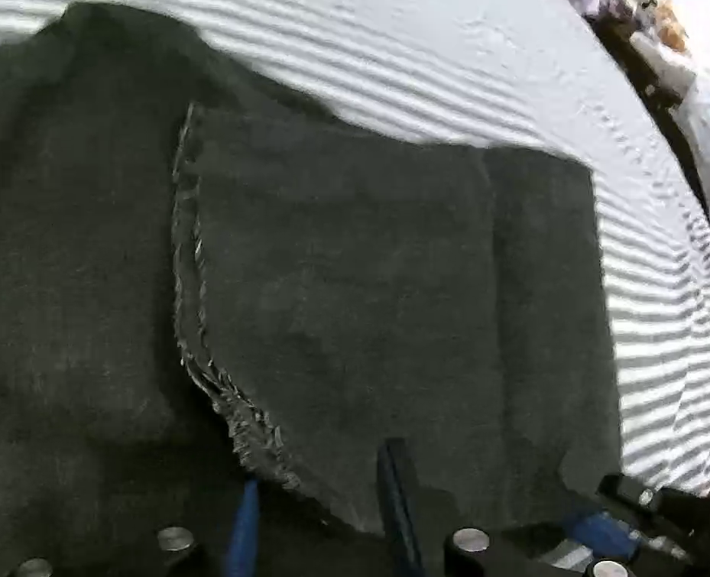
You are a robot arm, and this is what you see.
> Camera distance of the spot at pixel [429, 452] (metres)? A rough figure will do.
Estimated at 0.15 m.
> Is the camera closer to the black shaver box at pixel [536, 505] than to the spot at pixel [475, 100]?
No black shaver box in view, so I can't say.
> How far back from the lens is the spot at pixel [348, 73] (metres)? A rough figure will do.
Maybe 0.24 m.
